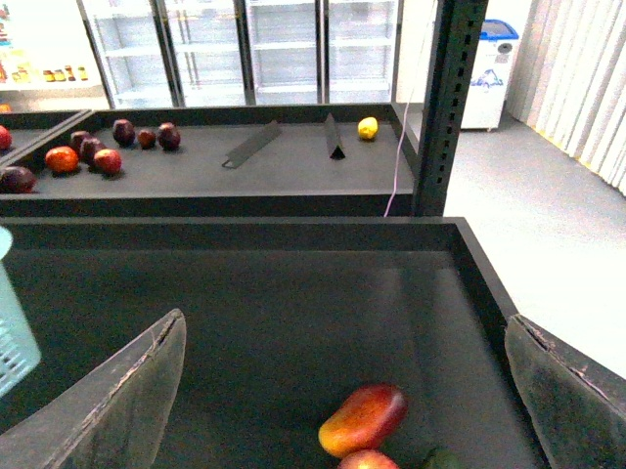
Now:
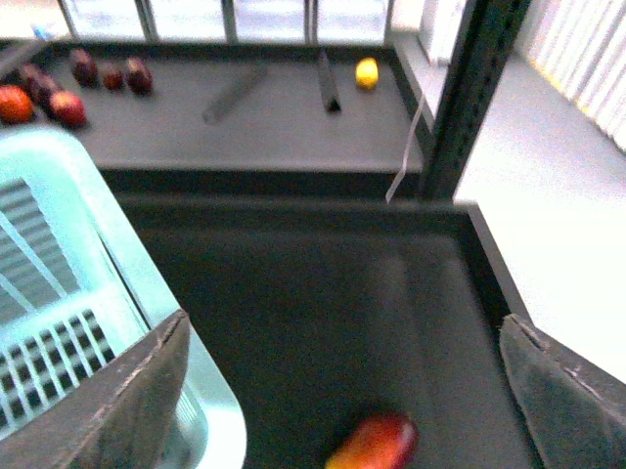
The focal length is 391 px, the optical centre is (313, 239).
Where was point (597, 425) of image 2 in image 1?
on the gripper
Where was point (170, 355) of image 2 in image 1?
on the gripper
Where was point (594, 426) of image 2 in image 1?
on the gripper
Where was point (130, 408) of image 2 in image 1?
on the gripper
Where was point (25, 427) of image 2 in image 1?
on the gripper
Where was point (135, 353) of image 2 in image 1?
on the gripper
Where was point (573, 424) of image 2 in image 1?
on the gripper
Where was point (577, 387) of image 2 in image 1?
on the gripper
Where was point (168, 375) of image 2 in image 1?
on the gripper
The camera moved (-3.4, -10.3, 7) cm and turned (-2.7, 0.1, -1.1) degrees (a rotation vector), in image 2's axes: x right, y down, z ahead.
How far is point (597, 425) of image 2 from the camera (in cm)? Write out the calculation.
In image 1: it moves with the camera, so can't triangulate
Depth ≈ 7.0 cm
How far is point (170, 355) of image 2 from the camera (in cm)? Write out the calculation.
In image 1: it moves with the camera, so can't triangulate
Depth ≈ 8.6 cm
